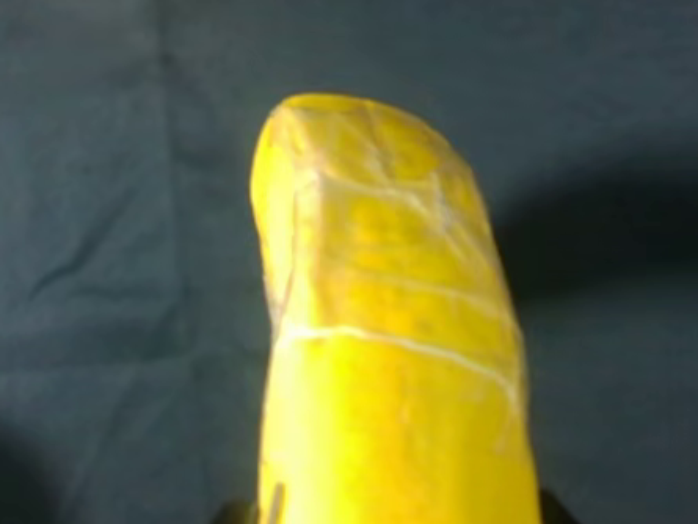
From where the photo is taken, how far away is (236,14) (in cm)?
31.1

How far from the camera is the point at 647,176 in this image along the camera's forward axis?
9.55 inches

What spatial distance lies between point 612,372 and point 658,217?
0.04 metres

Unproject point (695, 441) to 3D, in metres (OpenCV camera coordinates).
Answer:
(0.086, 0.045, 0.235)

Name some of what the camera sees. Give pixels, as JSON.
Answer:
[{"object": "banana", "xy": [383, 391]}]

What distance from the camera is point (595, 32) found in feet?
0.83

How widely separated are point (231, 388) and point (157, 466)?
4.0 cm

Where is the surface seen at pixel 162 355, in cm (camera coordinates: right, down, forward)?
(-6.2, 3.1, 31.1)

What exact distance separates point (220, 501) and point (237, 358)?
46 millimetres

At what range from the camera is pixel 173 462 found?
30.7 centimetres

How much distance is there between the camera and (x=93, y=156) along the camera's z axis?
0.33 meters

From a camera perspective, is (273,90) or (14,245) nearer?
(273,90)

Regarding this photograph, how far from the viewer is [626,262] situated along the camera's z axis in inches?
9.61

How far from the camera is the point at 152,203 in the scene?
0.32m

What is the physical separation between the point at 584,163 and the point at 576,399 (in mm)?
62

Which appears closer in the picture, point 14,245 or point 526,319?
point 526,319

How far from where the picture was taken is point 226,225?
0.31m

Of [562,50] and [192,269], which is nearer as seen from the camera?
[562,50]
